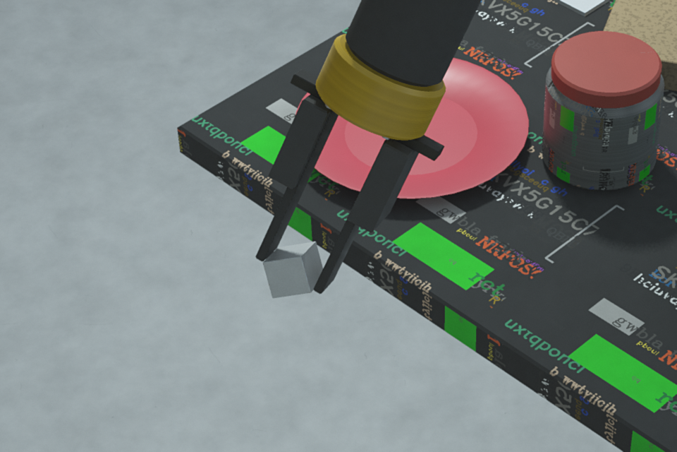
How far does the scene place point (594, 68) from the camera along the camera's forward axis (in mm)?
1305

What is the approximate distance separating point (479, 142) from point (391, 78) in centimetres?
49.8

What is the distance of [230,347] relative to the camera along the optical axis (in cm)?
233.0

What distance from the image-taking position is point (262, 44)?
285.3 cm

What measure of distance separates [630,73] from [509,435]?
0.974m

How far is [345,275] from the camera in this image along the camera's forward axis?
2430mm

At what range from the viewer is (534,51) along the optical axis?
1.486 m

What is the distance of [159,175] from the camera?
2.608 metres

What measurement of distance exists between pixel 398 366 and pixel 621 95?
105.8 centimetres

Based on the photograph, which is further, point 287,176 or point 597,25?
point 597,25

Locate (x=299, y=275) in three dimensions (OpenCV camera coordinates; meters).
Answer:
(-0.022, 0.027, 0.961)

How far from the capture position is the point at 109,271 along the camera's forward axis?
2452 mm

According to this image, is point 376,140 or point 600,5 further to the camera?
point 600,5

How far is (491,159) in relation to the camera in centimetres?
135.9

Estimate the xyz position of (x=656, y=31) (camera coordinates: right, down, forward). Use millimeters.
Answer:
(266, -162, 1452)

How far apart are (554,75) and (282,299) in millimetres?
1135
